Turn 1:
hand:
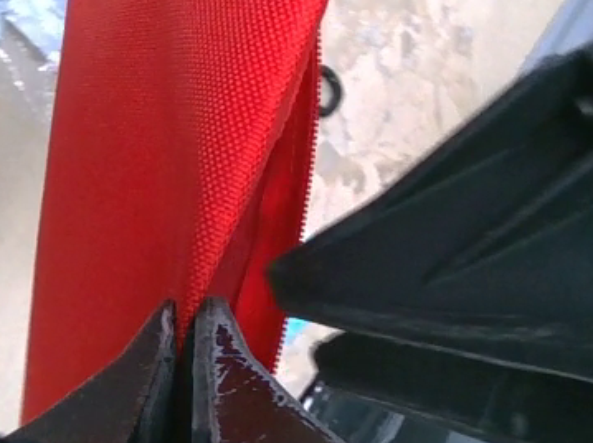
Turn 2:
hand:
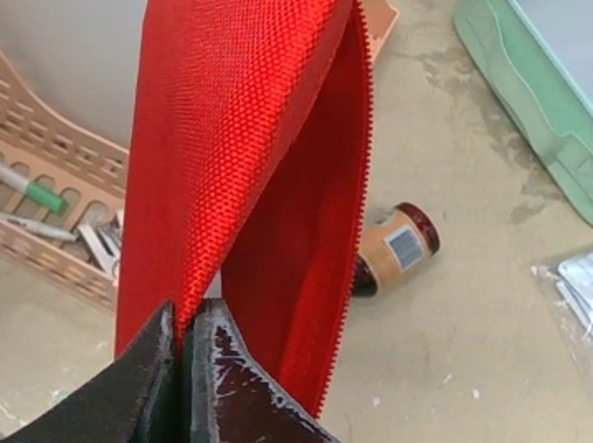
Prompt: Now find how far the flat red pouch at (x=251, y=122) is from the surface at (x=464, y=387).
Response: 42.7 centimetres

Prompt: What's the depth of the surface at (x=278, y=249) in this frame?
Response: 17.9 centimetres

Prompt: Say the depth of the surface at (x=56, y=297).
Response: 50.2 centimetres

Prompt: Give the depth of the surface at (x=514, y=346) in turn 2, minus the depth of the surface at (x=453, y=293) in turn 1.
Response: 39.7 centimetres

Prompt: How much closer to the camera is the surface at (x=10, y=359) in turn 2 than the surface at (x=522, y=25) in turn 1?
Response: 14.7 centimetres

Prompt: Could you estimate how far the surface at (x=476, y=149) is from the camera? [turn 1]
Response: 14.7 centimetres

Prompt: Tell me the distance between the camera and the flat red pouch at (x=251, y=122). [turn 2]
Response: 13.0 centimetres

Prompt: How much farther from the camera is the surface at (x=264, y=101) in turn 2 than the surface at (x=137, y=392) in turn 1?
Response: 3.6 centimetres

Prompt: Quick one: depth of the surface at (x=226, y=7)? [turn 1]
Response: 13.7 centimetres

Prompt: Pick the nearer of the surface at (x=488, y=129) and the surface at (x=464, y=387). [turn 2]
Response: the surface at (x=464, y=387)

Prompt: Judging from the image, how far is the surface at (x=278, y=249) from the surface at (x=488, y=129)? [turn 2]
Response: 46.1 centimetres

